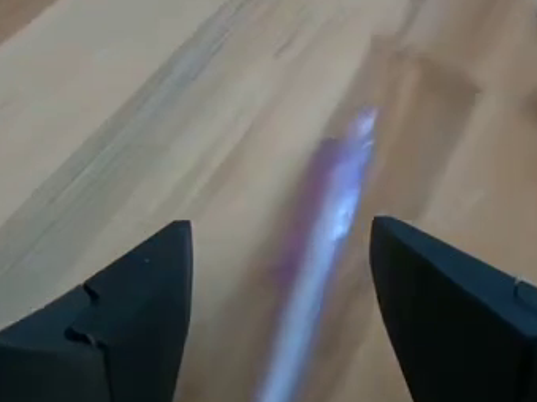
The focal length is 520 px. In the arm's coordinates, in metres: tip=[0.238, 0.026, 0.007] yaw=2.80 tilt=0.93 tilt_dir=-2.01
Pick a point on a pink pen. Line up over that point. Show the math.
Pink pen: at (317, 231)
Going straight down, the gripper lands at: (267, 277)
Error right in the picture ~ 0.013 m
Error up in the picture ~ 0.013 m
Picture right, in the arm's axes = (cos(yaw), sin(yaw)) = (cos(2.80), sin(2.80)) = (-0.942, 0.335)
Picture up, in the arm's axes = (-sin(yaw), cos(yaw)) = (-0.335, -0.942)
Move = error right * picture right + error up * picture up = 0.013 * (-0.942, 0.335) + 0.013 * (-0.335, -0.942) = (-0.017, -0.008) m
Goal = tip + move = (0.238, 0.026) + (-0.017, -0.008) = (0.221, 0.018) m
Length of the move = sqrt((-0.017)**2 + (-0.008)**2) = 0.019 m
Already lined up (within 0.02 m)? 0.019 < 0.02, so yes
